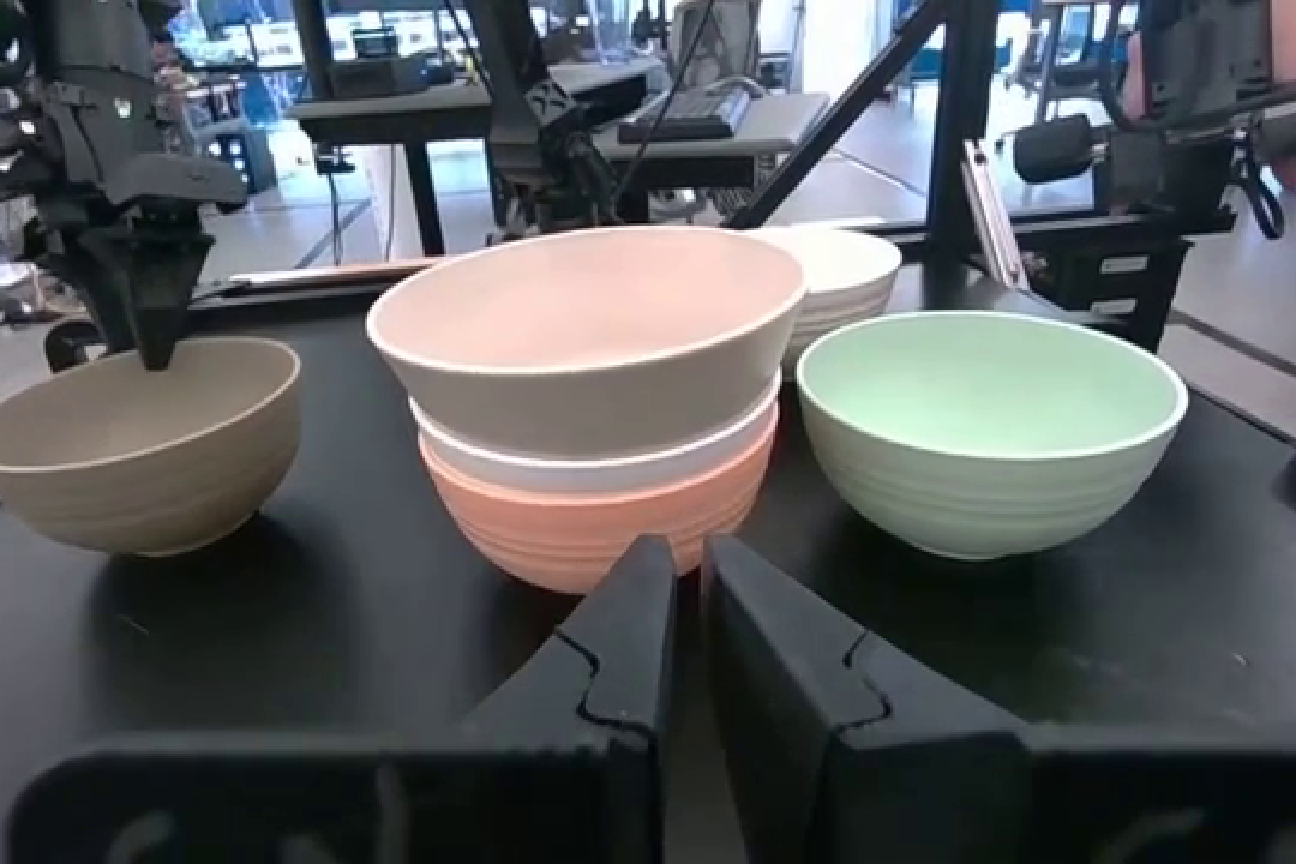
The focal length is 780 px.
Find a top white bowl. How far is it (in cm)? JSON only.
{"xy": [586, 344], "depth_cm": 39.0}
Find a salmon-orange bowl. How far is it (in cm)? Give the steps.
Location: (553, 538)
Edge pixels: (455, 519), (756, 495)
Size in pixels = √((756 - 455)² + (519 - 495)²) = 302 px
Physical size ≈ 11.6 cm
Depth = focal length · physical size / size in pixels = 780 · 11.6 / 302 = 30.0 cm
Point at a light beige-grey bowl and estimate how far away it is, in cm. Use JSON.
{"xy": [133, 457], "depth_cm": 34.8}
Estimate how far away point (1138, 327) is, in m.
0.787
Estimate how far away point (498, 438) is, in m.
0.259
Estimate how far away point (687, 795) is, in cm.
25.5
